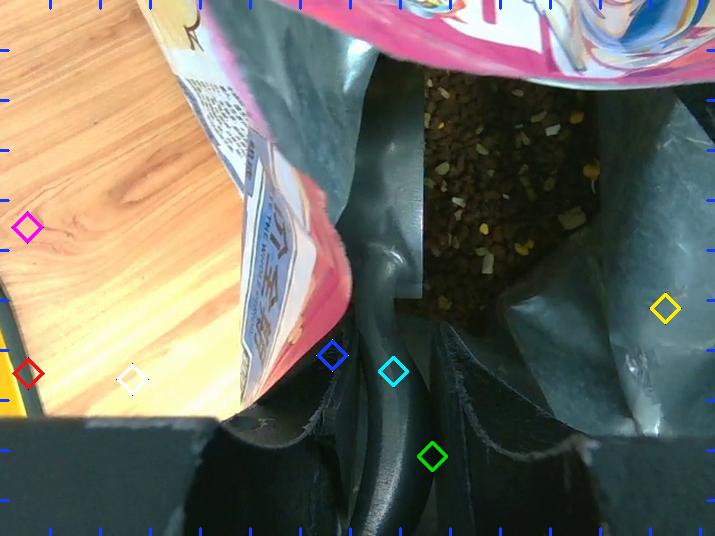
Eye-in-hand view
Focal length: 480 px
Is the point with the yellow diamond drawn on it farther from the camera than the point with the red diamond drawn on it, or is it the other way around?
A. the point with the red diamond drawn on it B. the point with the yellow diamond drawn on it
A
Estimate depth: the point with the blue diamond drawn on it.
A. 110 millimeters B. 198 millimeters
A
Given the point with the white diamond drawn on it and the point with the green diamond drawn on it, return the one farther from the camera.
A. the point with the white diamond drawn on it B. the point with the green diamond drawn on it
A
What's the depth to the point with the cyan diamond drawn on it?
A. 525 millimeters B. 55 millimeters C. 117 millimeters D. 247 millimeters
C
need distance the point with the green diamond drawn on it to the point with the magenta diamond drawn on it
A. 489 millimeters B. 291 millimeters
B
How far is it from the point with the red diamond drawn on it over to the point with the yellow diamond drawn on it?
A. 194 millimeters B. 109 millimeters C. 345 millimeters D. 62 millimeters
C
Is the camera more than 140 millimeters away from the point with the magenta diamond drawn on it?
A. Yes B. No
A
